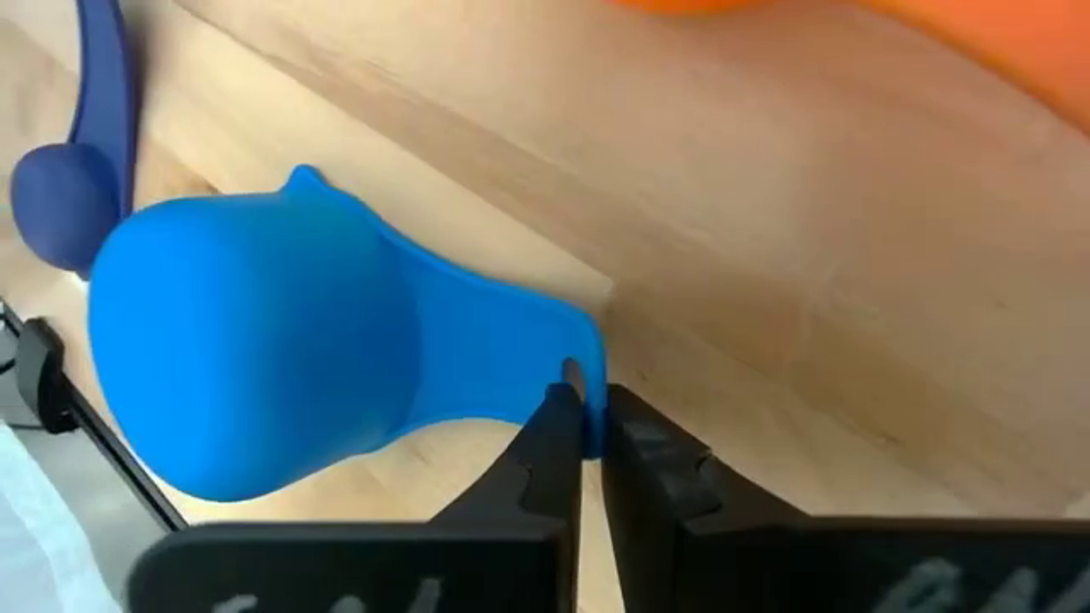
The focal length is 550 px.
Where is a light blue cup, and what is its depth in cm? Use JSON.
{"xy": [297, 339], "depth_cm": 11.6}
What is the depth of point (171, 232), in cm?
11.4
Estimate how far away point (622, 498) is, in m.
0.084
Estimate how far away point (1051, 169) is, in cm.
7.5
